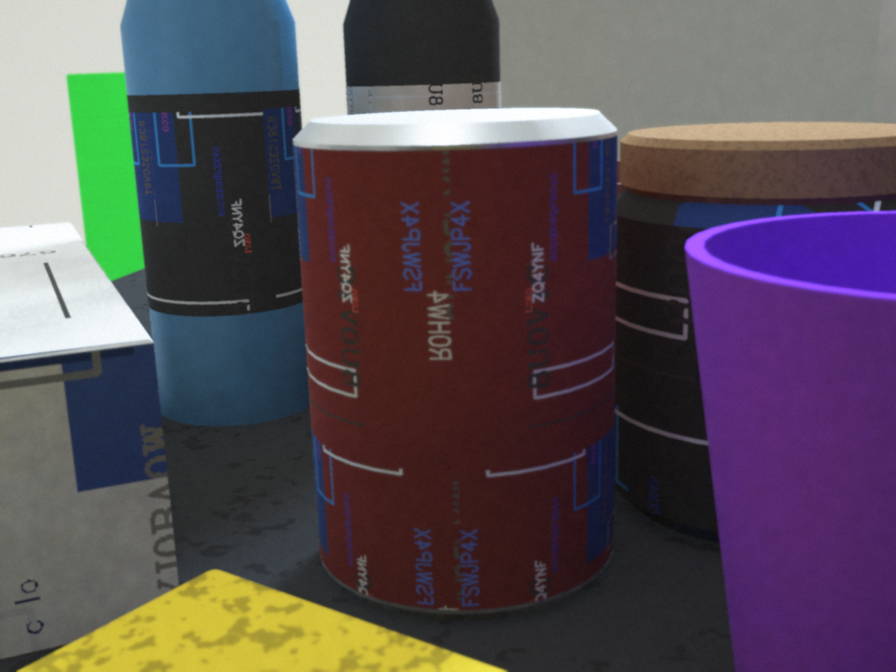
(1) The spot at (196,99) — depth?
Solution: 34.4 centimeters
(2) Depth to the spot at (42,276), please.
Solution: 29.8 centimeters
(3) Which is at a greater distance from the camera, the spot at (190,40) or the can @ (461,354)?
Solution: the spot at (190,40)
(4) Ranking the spot at (428,191) and the spot at (886,416) by distance from the camera, which comes out farther?
Solution: the spot at (428,191)
(5) Is the spot at (68,497) nearer to the camera than the spot at (774,568), or the other way round?
Solution: the spot at (774,568)
